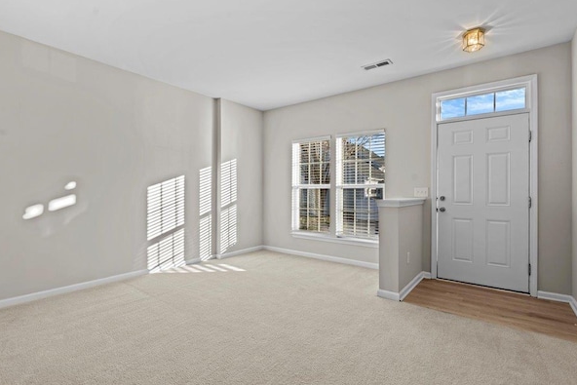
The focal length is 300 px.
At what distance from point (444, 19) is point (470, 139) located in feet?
5.18

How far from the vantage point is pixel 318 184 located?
5.33 m

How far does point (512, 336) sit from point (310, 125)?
4000 mm

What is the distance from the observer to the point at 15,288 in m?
3.01

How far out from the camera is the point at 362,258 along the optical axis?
4719 millimetres

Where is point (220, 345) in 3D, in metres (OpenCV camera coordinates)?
(-0.51, 1.16, 2.24)

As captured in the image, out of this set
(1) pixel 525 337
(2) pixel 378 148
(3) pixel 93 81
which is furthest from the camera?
(2) pixel 378 148

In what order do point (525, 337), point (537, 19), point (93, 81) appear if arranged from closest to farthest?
point (525, 337)
point (537, 19)
point (93, 81)

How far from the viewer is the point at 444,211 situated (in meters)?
4.04

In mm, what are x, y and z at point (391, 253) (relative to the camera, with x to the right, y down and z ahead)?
(1118, 671, 3314)

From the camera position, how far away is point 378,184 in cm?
464

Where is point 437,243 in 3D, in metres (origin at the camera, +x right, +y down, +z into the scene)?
(1.98, 0.68, 4.08)

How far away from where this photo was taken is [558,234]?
334cm

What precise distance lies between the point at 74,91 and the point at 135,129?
794 mm

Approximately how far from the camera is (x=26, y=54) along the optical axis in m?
3.11

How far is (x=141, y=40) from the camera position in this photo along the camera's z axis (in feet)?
10.5

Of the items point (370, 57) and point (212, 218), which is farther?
point (212, 218)

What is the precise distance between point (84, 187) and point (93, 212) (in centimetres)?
32

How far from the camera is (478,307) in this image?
308 centimetres

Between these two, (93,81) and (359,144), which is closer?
(93,81)

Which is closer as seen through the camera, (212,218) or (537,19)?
(537,19)

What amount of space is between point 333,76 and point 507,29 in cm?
193

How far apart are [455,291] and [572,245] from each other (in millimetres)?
1227
